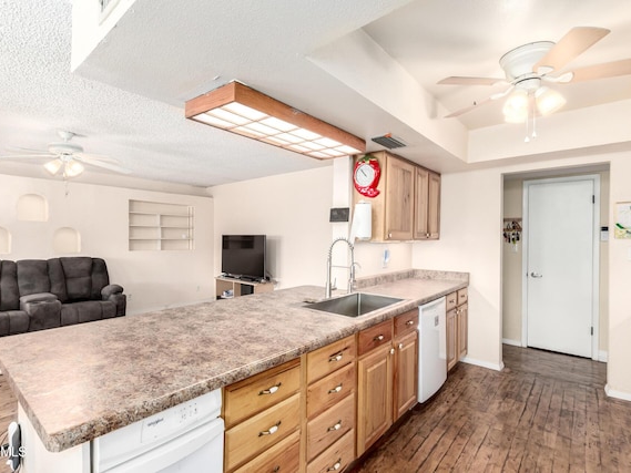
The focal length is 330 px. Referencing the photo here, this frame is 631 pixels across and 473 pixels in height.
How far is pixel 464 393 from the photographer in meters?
2.90

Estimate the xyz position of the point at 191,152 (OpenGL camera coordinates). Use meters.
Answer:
(-1.39, 0.94, -3.62)

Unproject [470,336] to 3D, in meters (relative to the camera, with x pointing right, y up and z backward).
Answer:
(1.66, -1.07, -3.59)

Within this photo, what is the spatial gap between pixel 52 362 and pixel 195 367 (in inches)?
21.2

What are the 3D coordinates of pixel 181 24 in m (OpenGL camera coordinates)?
(-0.47, 0.74, -1.13)

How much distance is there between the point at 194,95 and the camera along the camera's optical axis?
1.69 metres

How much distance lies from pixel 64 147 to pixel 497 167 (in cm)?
423

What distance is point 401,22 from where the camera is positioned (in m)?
1.64

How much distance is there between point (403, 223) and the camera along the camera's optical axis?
9.91 ft

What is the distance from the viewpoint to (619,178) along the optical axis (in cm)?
293

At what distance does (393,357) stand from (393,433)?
58 centimetres

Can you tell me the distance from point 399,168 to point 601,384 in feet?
8.92

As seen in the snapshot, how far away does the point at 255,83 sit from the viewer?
5.18ft

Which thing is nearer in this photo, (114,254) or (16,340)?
(16,340)

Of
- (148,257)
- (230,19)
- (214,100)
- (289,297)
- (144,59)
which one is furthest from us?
(148,257)

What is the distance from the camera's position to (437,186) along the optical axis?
3744mm

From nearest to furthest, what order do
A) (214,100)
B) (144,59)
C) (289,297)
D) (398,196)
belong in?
(144,59)
(214,100)
(289,297)
(398,196)

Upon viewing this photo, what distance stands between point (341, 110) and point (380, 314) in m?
1.25

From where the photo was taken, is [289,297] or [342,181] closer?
[289,297]

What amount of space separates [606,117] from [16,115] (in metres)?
4.62

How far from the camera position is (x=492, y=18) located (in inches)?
63.2

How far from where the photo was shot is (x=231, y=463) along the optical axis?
3.89ft

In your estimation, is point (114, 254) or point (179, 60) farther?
point (114, 254)
